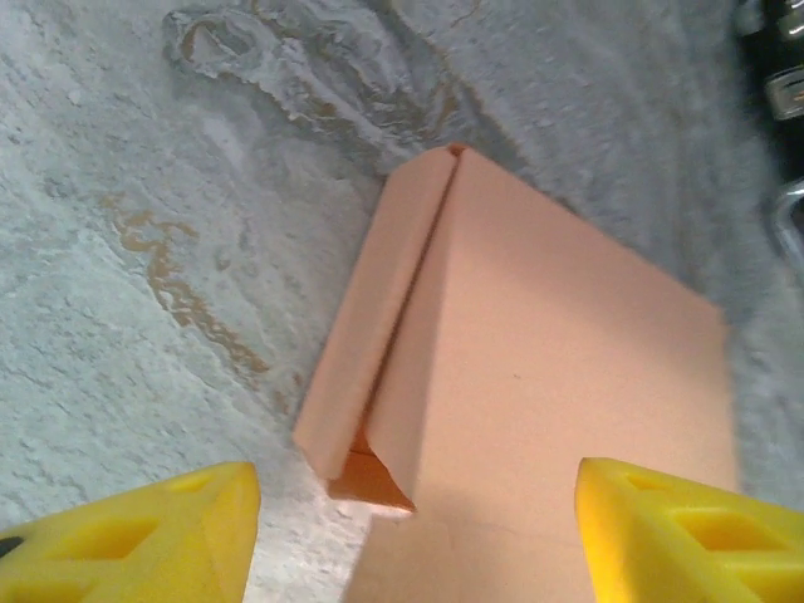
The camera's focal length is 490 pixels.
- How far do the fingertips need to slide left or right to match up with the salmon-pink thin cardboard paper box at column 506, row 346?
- Right 2.5cm.
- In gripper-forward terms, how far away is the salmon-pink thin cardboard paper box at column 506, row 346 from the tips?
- 4.7cm.
